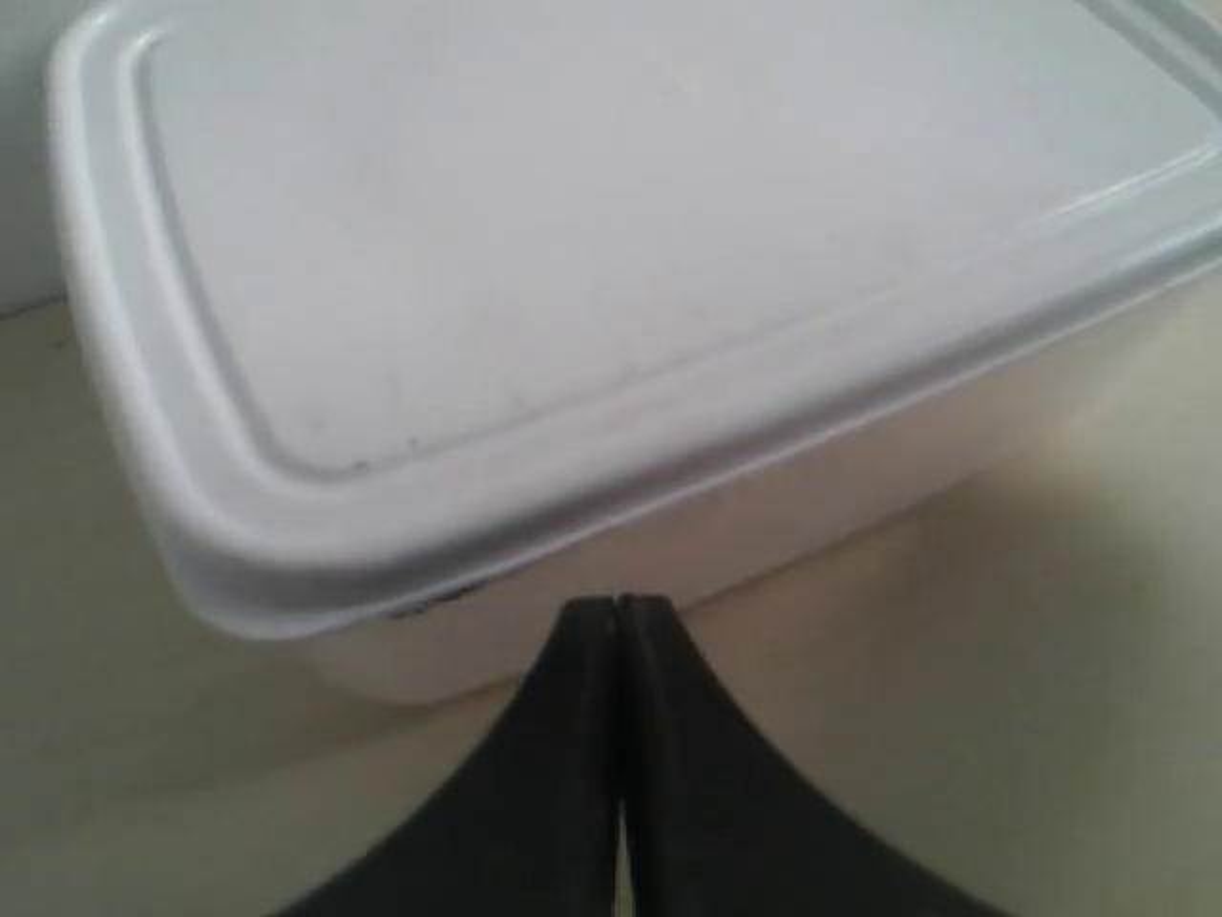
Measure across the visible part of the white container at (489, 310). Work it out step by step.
Real size ≈ 17.0 cm
Opposite edges: (86, 350), (1125, 350)
Apparent size = 1125 - 86 = 1039 px
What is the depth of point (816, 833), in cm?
6.8
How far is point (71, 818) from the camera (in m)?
0.151
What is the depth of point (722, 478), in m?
0.120
